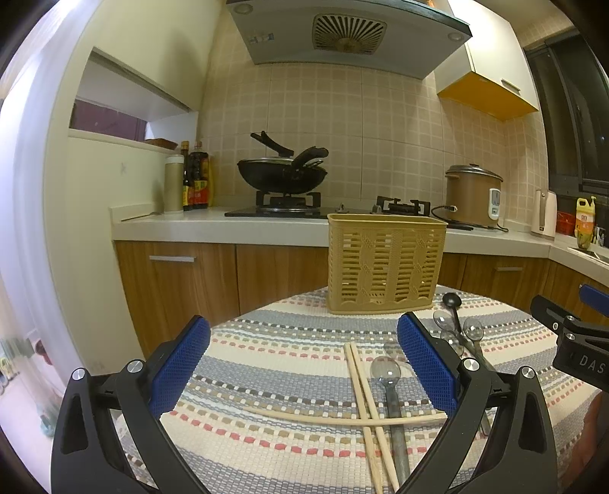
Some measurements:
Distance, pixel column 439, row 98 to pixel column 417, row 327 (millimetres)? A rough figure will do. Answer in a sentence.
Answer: Pixel column 417, row 327 lies at a distance from pixel column 439, row 98 of about 1387 millimetres.
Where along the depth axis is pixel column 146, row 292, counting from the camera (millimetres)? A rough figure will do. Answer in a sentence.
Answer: The distance from the camera to pixel column 146, row 292 comes out to 567 millimetres.
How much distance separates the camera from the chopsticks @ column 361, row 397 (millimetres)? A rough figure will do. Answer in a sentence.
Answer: Looking through the camera, the chopsticks @ column 361, row 397 are about 191 millimetres away.
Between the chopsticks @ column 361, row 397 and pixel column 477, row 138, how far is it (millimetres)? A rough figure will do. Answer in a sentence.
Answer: Taking depth into account, pixel column 477, row 138 and the chopsticks @ column 361, row 397 are 1456 millimetres apart.
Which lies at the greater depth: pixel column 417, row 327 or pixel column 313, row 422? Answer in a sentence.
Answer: Between pixel column 417, row 327 and pixel column 313, row 422, the object deeper in the scene is pixel column 313, row 422.
